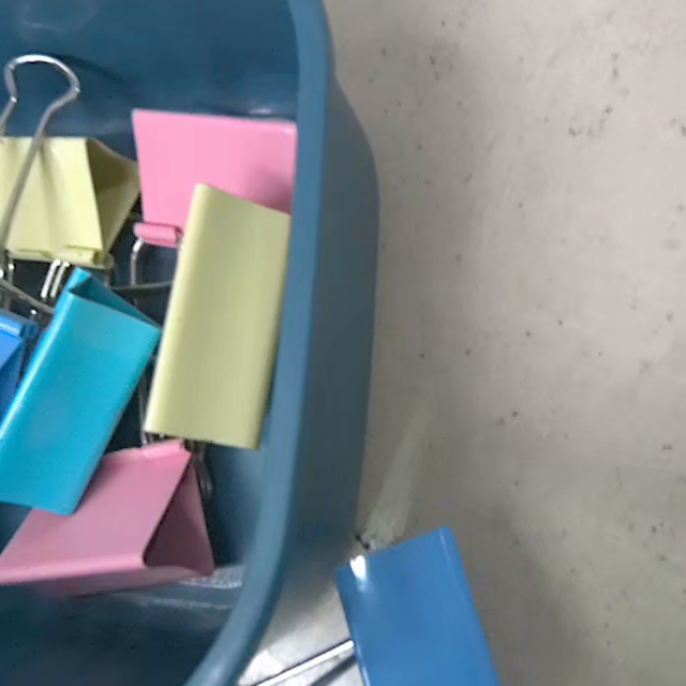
A grasp on the blue clip at pixel (94, 349) requires a jaw opening of about 2.4 centimeters.
The distance from the camera to the blue clip at pixel (94, 349) is 17.1 centimeters.
The pink binder clip at pixel (131, 541) lies at roughly 16.5 centimeters from the camera.
The overall length of the blue clip at pixel (94, 349) works out to 5.2 centimeters.
Measured point to point, the blue clip at pixel (94, 349) and the pink binder clip at pixel (131, 541) are 4.3 centimeters apart.
